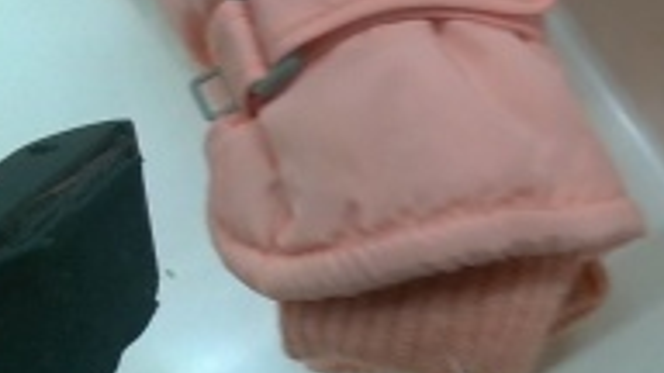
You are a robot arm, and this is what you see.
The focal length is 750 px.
**Question:** Give me the direct distance from point (x=558, y=281) to point (x=461, y=333). Use cm.
**Answer:** 2.3 centimeters

**Question:** How far do you reckon point (x=295, y=160) is from the pink padded mitten seen at (x=375, y=84), in cm?
**Answer:** 2.1 centimeters

**Question:** How far is the pink padded mitten seen at (x=375, y=84) from where the picture was taken, in cm?
**Answer:** 14.4 centimeters

**Question:** Compute the depth of point (x=368, y=246) in camera coordinates. Use cm.
**Answer:** 14.0 centimeters

**Question:** How far away does point (x=299, y=264) sit from the point where this was shot, in cm?
**Answer:** 14.5 centimeters

**Question:** Find the depth of point (x=295, y=160). Use cm.
**Answer:** 14.9 centimeters

**Question:** what is distance between point (x=437, y=212) and point (x=299, y=264)
Use cm.
**Answer:** 2.8 centimeters

